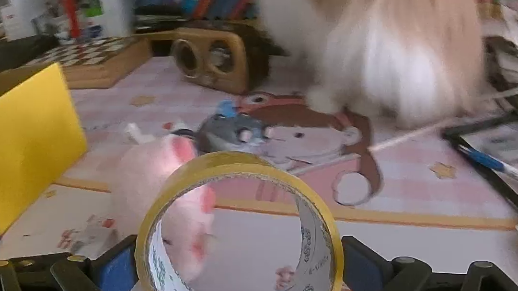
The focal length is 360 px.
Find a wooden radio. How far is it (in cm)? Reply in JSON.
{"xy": [224, 57], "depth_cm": 44.7}
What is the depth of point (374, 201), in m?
0.285
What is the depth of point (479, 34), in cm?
29.3
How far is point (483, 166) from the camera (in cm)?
28.6
